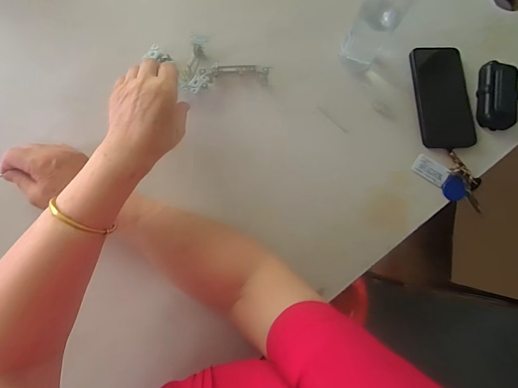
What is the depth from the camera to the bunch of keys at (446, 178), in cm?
42.3
